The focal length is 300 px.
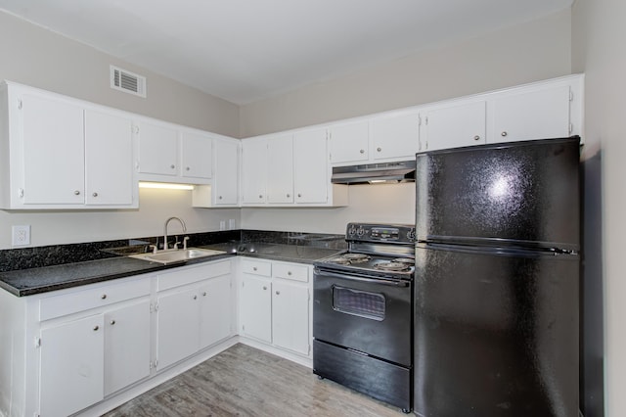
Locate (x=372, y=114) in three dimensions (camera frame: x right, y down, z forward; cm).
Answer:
(56, -89, 281)

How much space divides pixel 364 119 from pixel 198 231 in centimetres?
222

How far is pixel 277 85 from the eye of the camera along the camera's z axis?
338 centimetres

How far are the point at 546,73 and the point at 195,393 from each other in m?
3.55

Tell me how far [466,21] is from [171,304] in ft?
10.5

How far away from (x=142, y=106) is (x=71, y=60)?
60 centimetres

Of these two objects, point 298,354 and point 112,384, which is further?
point 298,354

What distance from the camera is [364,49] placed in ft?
8.66

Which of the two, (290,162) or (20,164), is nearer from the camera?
(20,164)

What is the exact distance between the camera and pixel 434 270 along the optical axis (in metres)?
1.86

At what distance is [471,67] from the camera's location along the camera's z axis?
2488 mm

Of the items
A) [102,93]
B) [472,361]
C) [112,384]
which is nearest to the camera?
[472,361]

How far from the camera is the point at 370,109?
2.99 meters

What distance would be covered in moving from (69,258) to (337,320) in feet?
7.18

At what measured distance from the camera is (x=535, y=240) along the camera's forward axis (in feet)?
5.15

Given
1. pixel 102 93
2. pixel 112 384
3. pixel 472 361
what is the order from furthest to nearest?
pixel 102 93
pixel 112 384
pixel 472 361

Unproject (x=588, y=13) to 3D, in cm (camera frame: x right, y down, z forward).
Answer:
(167, -118, 181)

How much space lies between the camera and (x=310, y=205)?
9.78ft

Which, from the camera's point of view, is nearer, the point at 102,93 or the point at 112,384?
the point at 112,384

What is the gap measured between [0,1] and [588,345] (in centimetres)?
431

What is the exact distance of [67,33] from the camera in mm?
2348

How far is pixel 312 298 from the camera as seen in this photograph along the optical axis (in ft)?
8.34

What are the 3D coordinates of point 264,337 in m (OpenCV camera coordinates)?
(-0.46, 1.22, 2.84)
